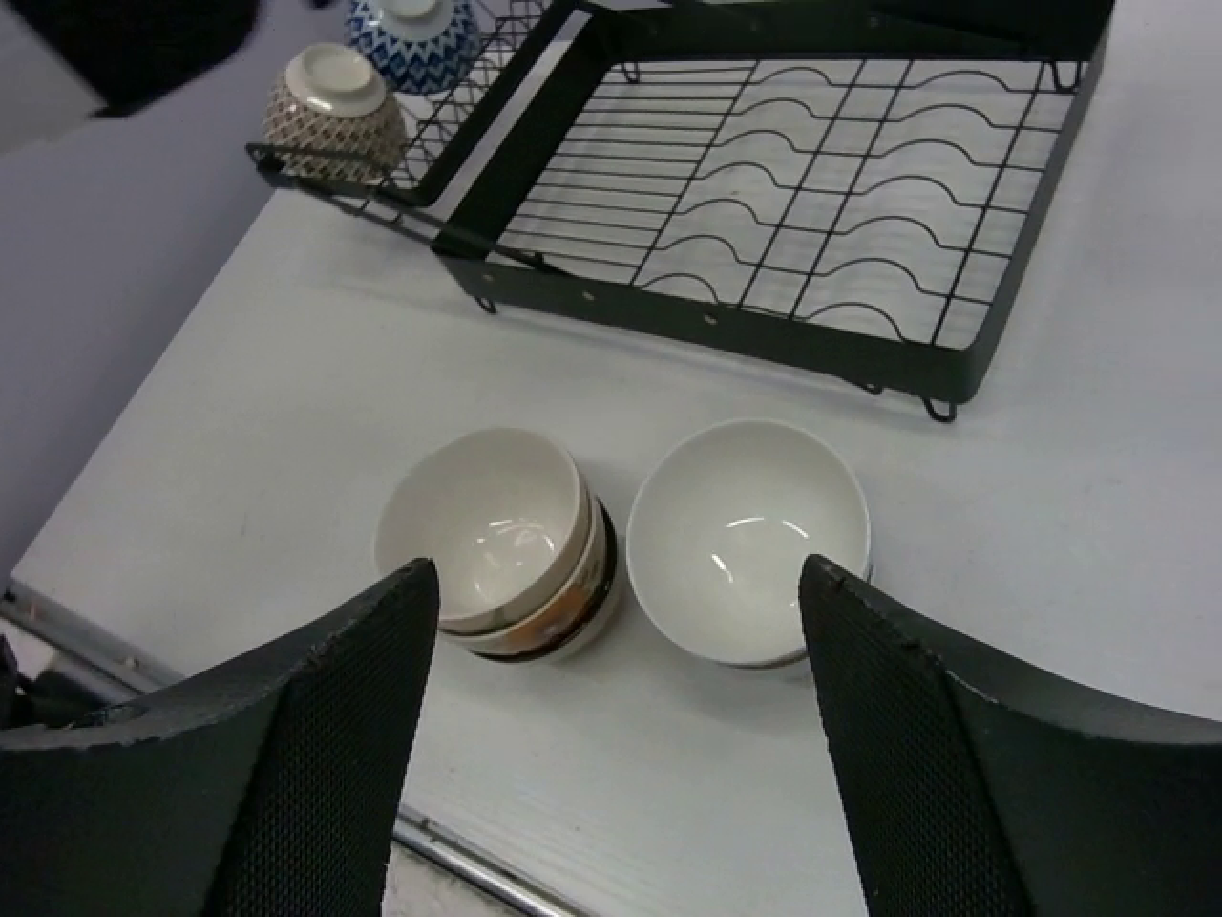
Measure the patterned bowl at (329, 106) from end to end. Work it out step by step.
True span ≈ 10.6 cm
Endpoints: (287, 66), (381, 177)
Apparent span = sqrt((381 - 287)^2 + (177 - 66)^2) = 145 px
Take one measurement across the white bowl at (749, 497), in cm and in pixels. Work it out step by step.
True span ≈ 11.5 cm
Endpoints: (670, 637), (820, 441)
Apparent span = sqrt((820 - 670)^2 + (637 - 441)^2) = 247 px
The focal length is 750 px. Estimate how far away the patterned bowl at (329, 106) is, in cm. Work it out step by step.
Distance = focal length * true span / apparent span = 750 * 10.6 / 145 = 54.8 cm
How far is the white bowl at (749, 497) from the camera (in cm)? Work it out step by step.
Distance = focal length * true span / apparent span = 750 * 11.5 / 247 = 34.9 cm
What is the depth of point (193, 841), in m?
0.065
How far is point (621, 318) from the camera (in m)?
0.521
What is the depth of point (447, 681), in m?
0.472
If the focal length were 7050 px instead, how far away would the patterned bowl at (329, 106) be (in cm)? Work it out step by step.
Distance = focal length * true span / apparent span = 7050 * 10.6 / 145 = 515.4 cm
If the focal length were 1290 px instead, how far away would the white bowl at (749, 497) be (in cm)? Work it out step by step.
Distance = focal length * true span / apparent span = 1290 * 11.5 / 247 = 60.1 cm
